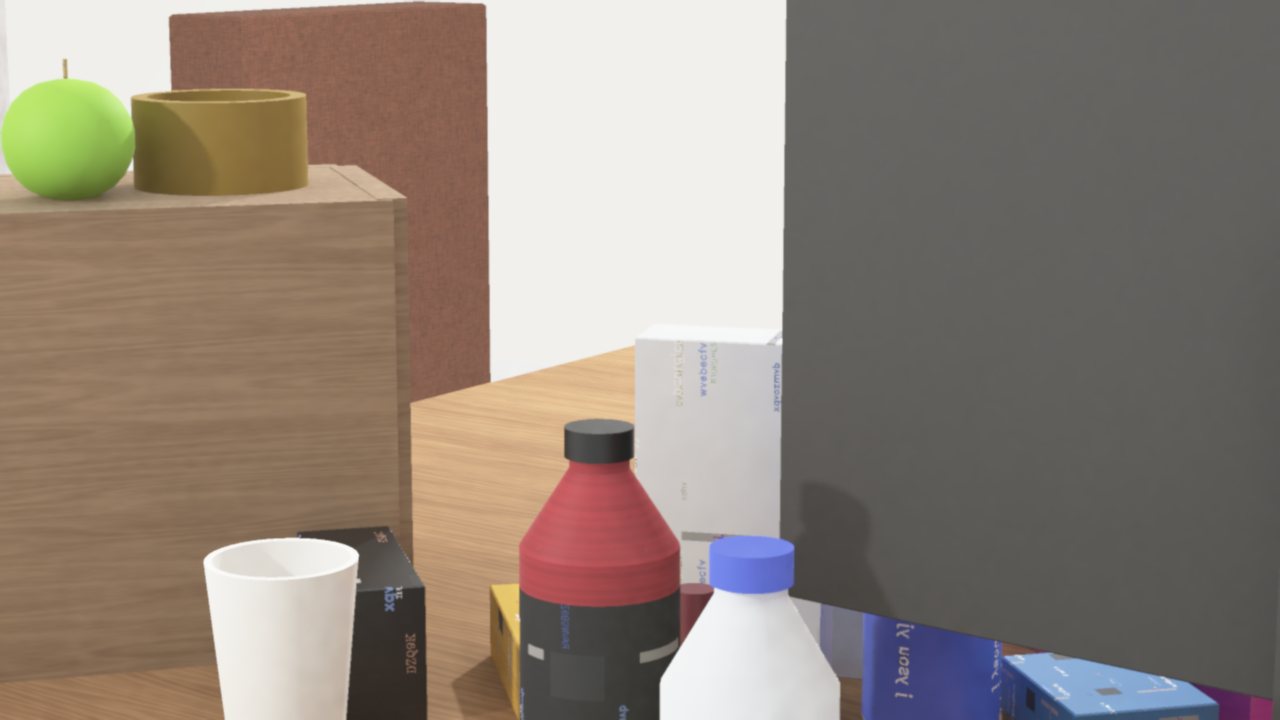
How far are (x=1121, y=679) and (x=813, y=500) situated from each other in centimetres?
18.6

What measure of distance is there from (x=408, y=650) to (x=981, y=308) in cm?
33.2

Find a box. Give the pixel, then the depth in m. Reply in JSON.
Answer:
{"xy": [1094, 692], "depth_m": 1.124}

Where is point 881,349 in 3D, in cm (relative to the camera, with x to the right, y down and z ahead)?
(10.5, -0.5, 104.5)

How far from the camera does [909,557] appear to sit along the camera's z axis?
1.052 meters

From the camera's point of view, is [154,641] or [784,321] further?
[154,641]

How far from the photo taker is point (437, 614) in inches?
52.69

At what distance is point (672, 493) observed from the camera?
116.7cm

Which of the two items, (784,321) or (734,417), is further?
(734,417)

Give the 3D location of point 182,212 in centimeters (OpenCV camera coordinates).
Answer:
(-22.8, -7.4, 120.3)

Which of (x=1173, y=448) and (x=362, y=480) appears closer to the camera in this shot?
(x=1173, y=448)

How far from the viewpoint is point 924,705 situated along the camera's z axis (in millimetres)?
1126

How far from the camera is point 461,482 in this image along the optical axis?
164.0cm

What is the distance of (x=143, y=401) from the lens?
1.214m

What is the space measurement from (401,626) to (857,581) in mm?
226

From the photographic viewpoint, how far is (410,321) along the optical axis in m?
3.531

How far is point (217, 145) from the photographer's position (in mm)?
1243

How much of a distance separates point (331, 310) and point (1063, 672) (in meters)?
0.408
